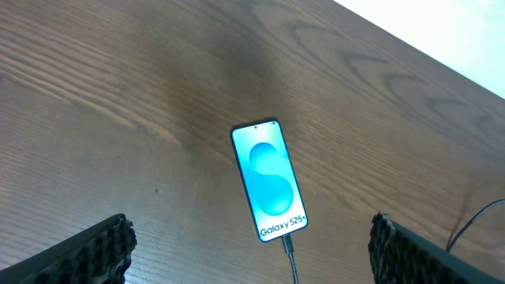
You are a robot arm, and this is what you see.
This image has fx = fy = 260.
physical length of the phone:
16.2 centimetres
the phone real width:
7.6 centimetres
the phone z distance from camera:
36.0 centimetres
